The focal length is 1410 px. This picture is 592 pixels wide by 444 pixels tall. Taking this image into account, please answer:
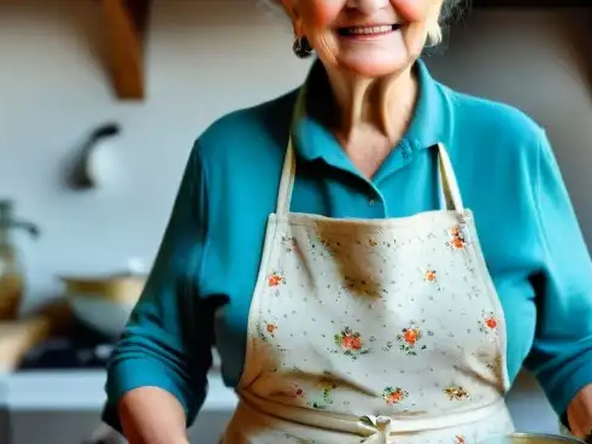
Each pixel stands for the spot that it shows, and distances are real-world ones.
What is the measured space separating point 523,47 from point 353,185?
174 centimetres

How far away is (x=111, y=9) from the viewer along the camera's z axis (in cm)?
315

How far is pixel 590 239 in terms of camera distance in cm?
342

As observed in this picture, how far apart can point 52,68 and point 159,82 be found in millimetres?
259

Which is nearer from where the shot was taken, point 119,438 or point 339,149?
point 339,149

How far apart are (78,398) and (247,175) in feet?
4.15

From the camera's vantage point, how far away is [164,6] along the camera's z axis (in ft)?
11.0

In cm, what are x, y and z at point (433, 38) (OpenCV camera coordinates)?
(17, -23, 174)

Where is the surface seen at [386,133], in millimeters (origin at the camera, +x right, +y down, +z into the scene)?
(113, -111, 1760)

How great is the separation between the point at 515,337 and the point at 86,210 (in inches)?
74.4

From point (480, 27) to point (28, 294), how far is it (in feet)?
4.16

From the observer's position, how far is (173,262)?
175cm

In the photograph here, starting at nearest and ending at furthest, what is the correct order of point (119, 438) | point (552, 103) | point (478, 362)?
point (478, 362)
point (119, 438)
point (552, 103)

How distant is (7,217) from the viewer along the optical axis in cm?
332

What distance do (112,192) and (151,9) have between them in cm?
45

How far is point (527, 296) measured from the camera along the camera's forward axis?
1.73 metres

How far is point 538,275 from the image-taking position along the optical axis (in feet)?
5.69

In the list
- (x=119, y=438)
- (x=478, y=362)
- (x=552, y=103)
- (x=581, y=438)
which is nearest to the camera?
(x=581, y=438)

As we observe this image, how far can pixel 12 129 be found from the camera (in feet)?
11.3

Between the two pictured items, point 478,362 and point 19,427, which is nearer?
point 478,362

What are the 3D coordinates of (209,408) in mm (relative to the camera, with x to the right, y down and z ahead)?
(-173, 373, 2858)

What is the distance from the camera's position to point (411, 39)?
1.67m

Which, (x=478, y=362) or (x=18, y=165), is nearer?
(x=478, y=362)
